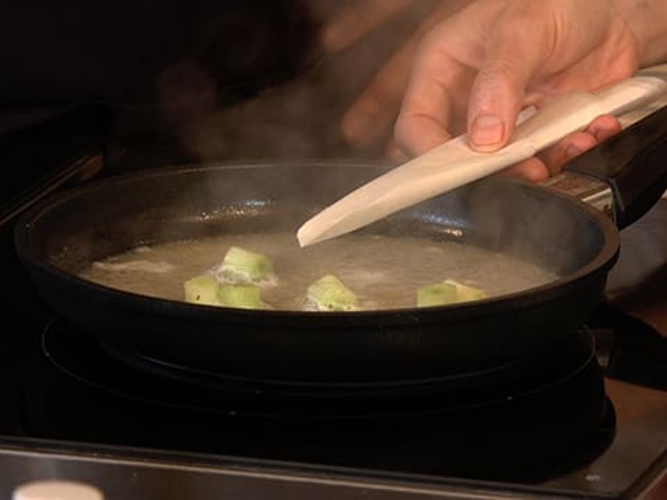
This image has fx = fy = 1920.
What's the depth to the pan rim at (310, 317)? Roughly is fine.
The depth is 0.79 m.
